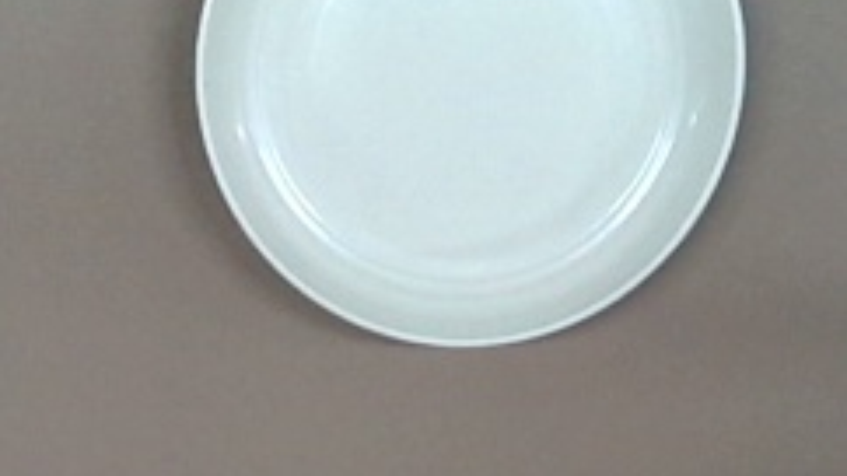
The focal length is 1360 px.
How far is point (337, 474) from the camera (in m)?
0.561
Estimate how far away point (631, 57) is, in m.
0.501
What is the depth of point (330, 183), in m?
0.519
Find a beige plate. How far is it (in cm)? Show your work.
Pixel: (470, 68)
Endpoints: (194, 68), (743, 68)
Apparent size = 743 − 194 = 549 px
True size ≈ 19.8 cm
Distance from the camera = focal length × true size / apparent size = 1360 × 19.8 / 549 = 49.0 cm
